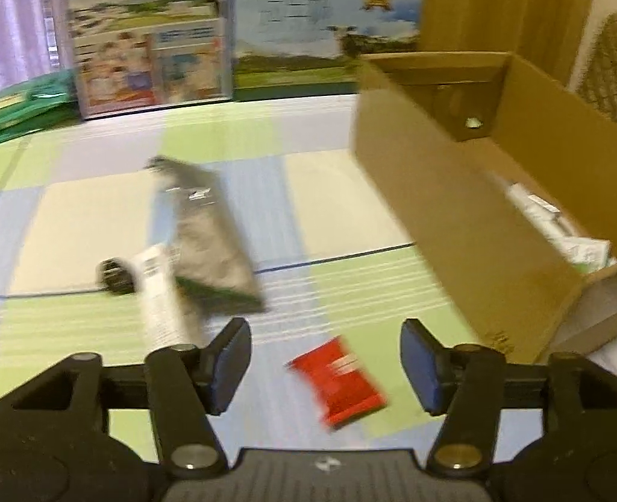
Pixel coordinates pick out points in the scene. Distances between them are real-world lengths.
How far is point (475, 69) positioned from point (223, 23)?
330mm

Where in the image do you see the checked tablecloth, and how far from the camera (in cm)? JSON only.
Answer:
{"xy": [48, 218], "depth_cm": 43.4}

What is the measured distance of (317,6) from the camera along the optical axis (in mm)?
540

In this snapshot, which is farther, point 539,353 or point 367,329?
point 367,329

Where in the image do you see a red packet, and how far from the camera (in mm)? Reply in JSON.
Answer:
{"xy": [340, 382], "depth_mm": 302}

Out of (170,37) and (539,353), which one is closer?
(539,353)

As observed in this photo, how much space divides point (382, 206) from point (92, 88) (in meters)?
0.424

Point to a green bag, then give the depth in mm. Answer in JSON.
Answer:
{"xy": [12, 112], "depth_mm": 518}

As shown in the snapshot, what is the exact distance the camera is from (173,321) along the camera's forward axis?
0.981 ft

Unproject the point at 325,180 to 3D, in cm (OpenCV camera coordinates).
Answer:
(1.9, -7.9, 49.6)

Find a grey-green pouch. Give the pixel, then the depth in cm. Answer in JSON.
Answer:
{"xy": [205, 233], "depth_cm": 35.6}

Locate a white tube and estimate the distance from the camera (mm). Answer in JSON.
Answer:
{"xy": [162, 297], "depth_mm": 313}

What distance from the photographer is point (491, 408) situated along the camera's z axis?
7.4cm

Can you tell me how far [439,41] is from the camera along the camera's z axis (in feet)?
2.507

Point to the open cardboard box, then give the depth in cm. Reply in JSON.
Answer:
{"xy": [458, 218], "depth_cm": 33.6}

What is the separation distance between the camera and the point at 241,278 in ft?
1.187

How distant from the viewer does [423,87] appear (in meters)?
0.484

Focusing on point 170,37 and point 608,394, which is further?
point 170,37

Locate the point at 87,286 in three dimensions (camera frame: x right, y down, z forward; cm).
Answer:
(-20.1, 3.5, 37.6)

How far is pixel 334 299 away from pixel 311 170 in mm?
185

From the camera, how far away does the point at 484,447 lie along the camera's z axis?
6.3 centimetres

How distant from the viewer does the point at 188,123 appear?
574 millimetres

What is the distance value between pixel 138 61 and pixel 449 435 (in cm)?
60.5
